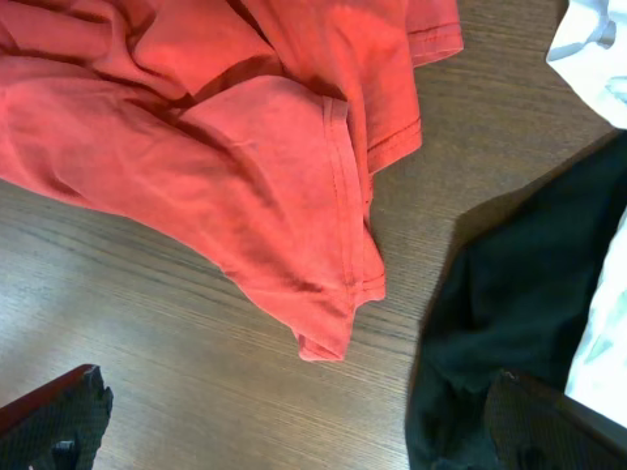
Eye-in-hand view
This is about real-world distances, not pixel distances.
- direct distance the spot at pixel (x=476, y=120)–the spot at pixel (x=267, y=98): 13 cm
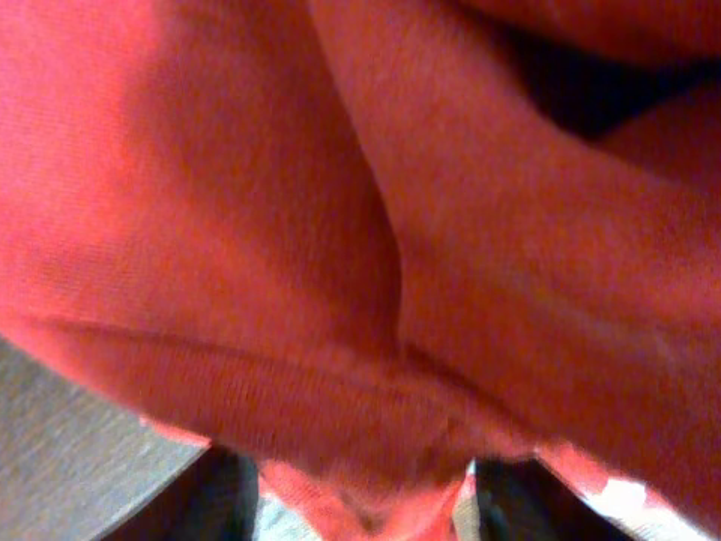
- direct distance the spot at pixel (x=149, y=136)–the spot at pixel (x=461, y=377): 7 cm
